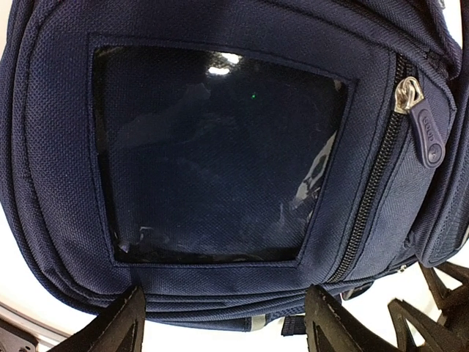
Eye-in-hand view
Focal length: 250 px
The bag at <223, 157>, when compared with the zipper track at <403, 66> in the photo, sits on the left.
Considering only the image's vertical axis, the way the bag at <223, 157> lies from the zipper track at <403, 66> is down.
